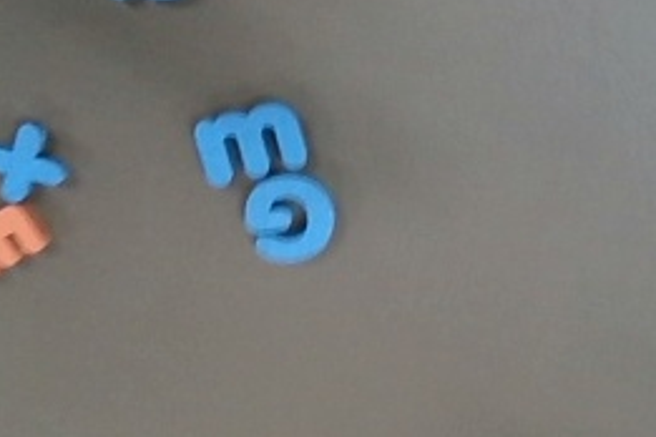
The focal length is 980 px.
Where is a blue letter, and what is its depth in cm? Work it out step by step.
Pixel: (287, 207)
Edges: (245, 219), (335, 219)
Size in the image = 335 - 245 = 90 px
Physical size ≈ 3.2 cm
Depth = focal length * physical size / size in the image = 980 * 3.2 / 90 = 34.8 cm
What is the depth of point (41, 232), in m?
0.35
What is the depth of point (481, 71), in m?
0.34
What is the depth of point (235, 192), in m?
0.35
